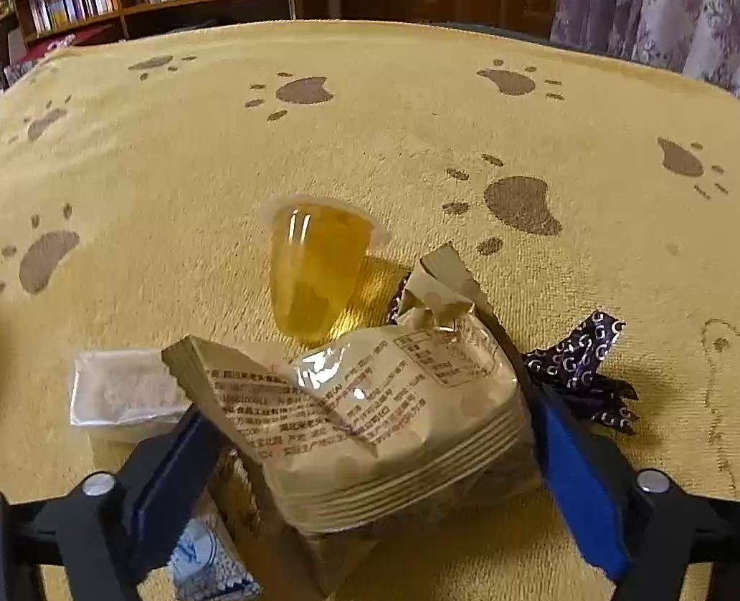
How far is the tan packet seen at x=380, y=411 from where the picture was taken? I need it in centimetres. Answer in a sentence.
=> The tan packet seen at x=380, y=411 has a depth from the camera of 9.4 centimeters.
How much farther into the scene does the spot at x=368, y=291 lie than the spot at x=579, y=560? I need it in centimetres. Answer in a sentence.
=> Subtracting the depth of the spot at x=579, y=560 from that of the spot at x=368, y=291 gives 6.5 centimeters.
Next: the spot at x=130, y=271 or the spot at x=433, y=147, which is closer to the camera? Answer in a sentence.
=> Of the spot at x=130, y=271 and the spot at x=433, y=147, the shallower in depth is the spot at x=130, y=271.
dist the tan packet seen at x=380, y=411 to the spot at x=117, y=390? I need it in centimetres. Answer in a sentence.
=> Measured in 3D, the distance from the tan packet seen at x=380, y=411 to the spot at x=117, y=390 is 9.5 centimeters.
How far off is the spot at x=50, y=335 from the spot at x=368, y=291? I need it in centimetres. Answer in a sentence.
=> The spot at x=368, y=291 and the spot at x=50, y=335 are 14.5 centimeters apart.
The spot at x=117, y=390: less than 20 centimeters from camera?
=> yes
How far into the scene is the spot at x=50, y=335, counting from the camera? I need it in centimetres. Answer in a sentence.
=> As far as I can tell, the spot at x=50, y=335 is 16.0 centimeters from the camera.
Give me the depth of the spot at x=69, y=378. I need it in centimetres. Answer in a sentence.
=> The range from the camera to the spot at x=69, y=378 is 14.8 centimeters.
